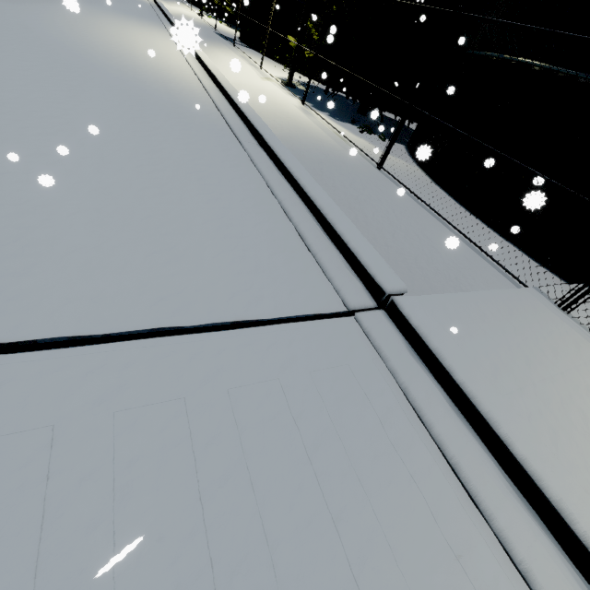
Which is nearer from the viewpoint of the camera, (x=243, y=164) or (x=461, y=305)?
(x=461, y=305)

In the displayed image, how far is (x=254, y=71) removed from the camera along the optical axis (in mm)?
13039

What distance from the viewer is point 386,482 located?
2.02m

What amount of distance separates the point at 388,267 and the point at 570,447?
2.29m

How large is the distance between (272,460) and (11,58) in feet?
26.5

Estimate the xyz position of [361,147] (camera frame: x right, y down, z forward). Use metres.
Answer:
(1.98, -4.35, 8.73)

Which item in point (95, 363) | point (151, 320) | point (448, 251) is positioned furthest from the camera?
point (448, 251)

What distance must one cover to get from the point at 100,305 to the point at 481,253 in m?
6.05

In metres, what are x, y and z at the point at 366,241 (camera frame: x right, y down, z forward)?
(0.95, -0.72, 3.94)

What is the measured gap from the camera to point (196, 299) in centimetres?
265

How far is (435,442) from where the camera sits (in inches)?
93.7

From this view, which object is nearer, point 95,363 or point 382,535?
point 382,535

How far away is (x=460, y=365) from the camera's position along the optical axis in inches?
107

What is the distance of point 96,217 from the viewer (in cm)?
302

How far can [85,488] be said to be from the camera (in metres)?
1.52

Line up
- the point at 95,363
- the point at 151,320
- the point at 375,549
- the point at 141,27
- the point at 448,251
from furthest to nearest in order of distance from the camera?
the point at 141,27
the point at 448,251
the point at 151,320
the point at 95,363
the point at 375,549

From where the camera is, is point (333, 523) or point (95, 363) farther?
point (95, 363)

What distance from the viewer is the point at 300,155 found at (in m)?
6.91

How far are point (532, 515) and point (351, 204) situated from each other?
197 inches

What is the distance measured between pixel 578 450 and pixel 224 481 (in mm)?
2891

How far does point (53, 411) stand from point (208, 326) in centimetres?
113

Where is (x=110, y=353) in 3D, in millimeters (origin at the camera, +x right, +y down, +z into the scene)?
(-1289, 408, 2057)

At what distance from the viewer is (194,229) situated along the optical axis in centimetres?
342
